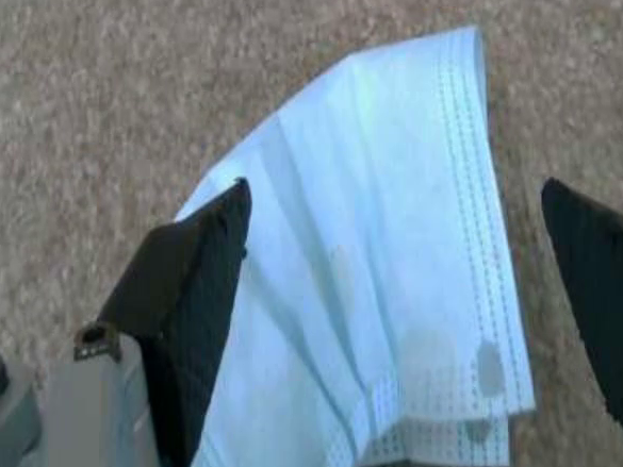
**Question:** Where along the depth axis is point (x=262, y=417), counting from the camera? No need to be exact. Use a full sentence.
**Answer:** The z-distance from the camera to point (x=262, y=417) is 14 cm.

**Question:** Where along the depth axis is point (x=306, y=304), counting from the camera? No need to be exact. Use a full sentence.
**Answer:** The z-distance from the camera to point (x=306, y=304) is 14 cm.

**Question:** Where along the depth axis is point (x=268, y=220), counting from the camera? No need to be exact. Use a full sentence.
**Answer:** The z-distance from the camera to point (x=268, y=220) is 15 cm.

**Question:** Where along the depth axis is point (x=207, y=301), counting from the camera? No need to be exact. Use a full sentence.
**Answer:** The z-distance from the camera to point (x=207, y=301) is 11 cm.

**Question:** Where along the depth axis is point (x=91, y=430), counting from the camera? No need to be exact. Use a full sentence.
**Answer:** The z-distance from the camera to point (x=91, y=430) is 7 cm.

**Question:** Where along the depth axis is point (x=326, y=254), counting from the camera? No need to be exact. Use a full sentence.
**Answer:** The z-distance from the camera to point (x=326, y=254) is 14 cm.

